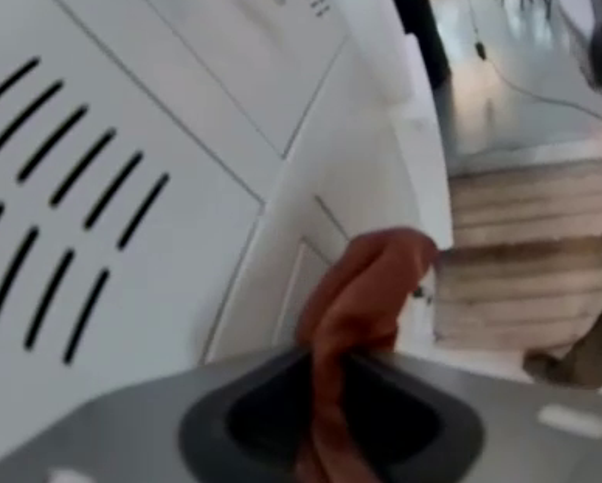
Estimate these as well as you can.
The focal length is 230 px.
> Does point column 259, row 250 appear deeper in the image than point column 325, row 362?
yep
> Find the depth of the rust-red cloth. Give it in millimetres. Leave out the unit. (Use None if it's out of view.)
84
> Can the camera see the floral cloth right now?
nope
